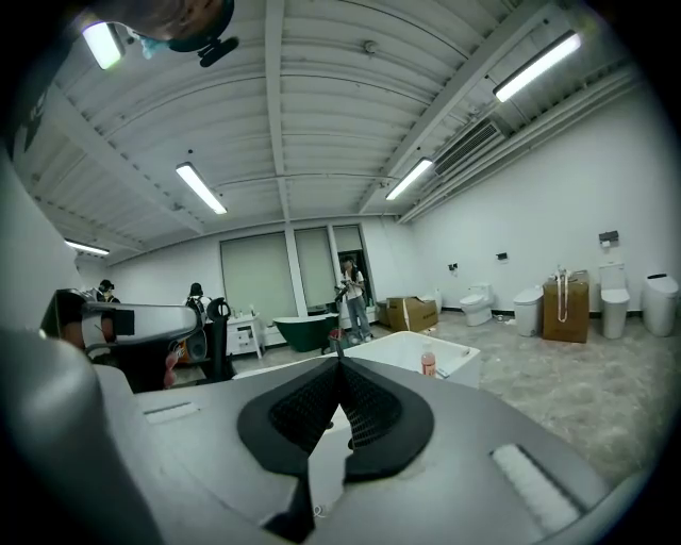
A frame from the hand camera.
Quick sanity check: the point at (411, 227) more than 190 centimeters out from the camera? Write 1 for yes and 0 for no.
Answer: 1
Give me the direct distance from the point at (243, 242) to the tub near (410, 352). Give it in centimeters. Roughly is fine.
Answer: 361 centimeters.
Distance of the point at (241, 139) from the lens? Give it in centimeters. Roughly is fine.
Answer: 125 centimeters.
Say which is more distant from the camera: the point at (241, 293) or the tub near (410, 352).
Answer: The point at (241, 293).
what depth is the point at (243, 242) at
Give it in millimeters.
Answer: 3138 millimeters.
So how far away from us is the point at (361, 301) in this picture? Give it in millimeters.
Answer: 2634 millimeters.
